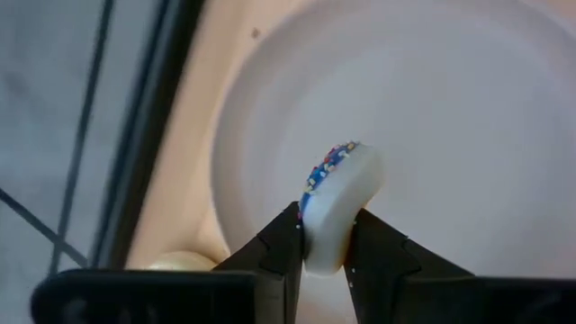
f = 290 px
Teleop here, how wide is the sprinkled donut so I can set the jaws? 1.7 centimetres
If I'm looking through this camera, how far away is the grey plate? 13.1 centimetres
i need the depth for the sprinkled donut 8.6 centimetres
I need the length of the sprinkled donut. 4.2 centimetres
